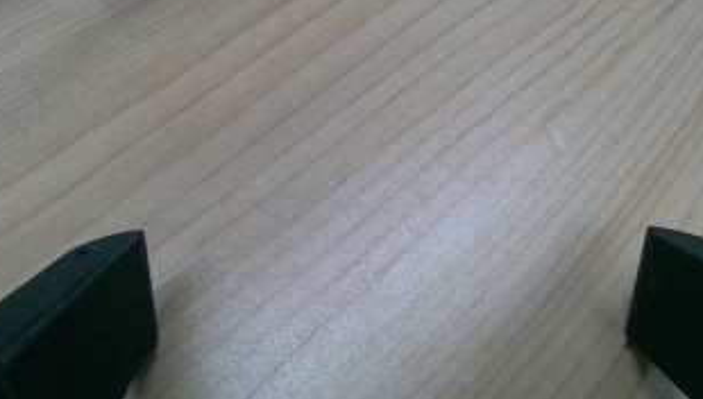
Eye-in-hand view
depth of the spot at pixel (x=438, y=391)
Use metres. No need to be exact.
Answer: About 0.09 m.
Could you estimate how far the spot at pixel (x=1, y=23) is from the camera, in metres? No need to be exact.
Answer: The spot at pixel (x=1, y=23) sits about 0.14 m away.
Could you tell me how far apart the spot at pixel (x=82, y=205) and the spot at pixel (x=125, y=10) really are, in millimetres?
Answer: Best guess: 67 mm.
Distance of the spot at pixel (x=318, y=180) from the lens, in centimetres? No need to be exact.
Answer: I'd estimate 12 cm.
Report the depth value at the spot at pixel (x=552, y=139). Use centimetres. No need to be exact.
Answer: Roughly 12 cm from the viewpoint.
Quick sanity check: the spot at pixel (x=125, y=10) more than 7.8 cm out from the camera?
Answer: Yes
